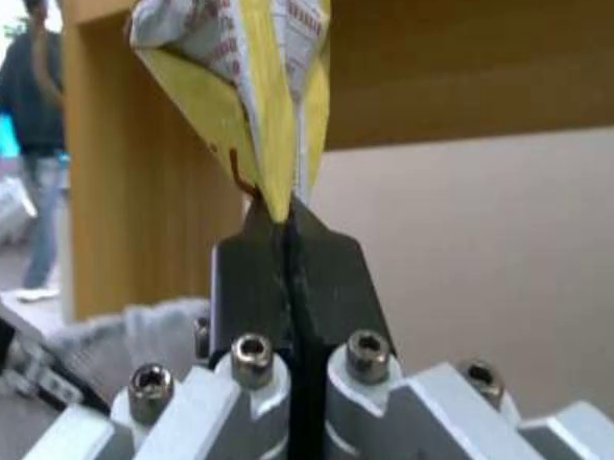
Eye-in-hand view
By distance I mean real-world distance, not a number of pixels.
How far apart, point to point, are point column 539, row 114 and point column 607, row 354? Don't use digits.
Forty-seven centimetres.
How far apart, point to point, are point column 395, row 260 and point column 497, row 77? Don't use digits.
Forty-five centimetres.
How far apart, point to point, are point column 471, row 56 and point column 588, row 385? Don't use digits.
Fifty-six centimetres.
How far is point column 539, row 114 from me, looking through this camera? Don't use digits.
Sixty-eight centimetres.
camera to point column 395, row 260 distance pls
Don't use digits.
One hundred ten centimetres.
